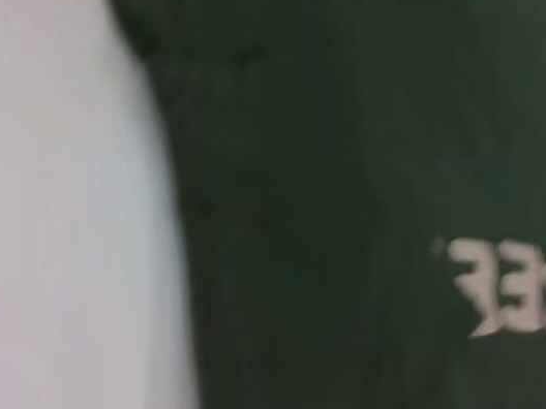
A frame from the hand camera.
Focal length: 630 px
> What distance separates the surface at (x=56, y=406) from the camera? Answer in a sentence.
From where the picture was taken, the surface at (x=56, y=406) is about 21.1 cm away.
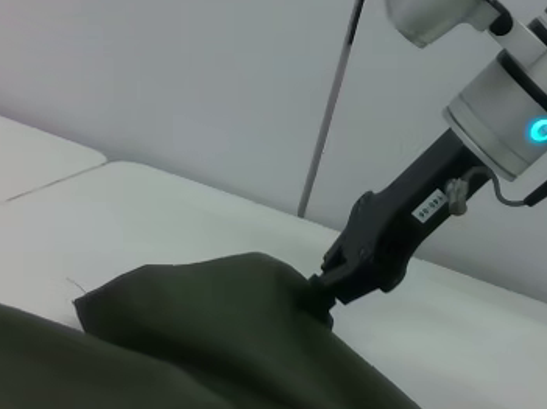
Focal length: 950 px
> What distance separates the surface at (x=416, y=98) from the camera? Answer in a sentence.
From where the picture was taken, the surface at (x=416, y=98) is about 79.5 cm away.
